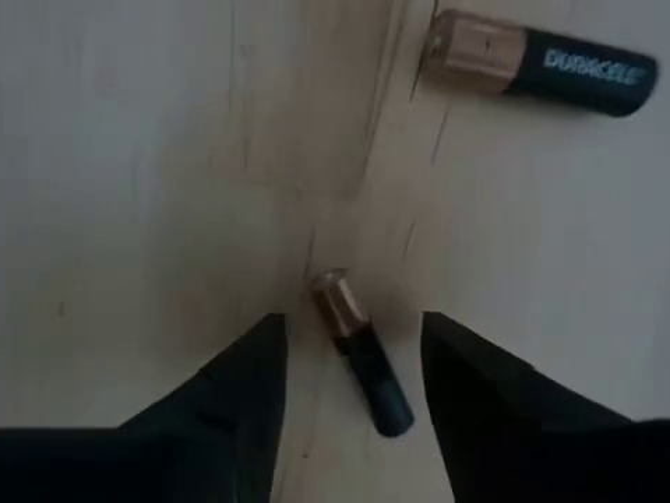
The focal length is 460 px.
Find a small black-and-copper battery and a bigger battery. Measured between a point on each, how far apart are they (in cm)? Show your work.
Small black-and-copper battery: at (359, 354), depth: about 10.9 cm
Bigger battery: at (542, 63), depth: about 9.2 cm
Gap in the image plane: about 7.2 cm
Depth gap = 10.9 - 9.2 = 1.7 cm
Straight-line distance = sqrt(gap in the image plane^2 + depth gap^2) = sqrt(7.2^2 + 1.7^2) = 7.4 cm
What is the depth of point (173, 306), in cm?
10.5
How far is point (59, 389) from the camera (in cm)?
10.5
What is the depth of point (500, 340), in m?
0.118
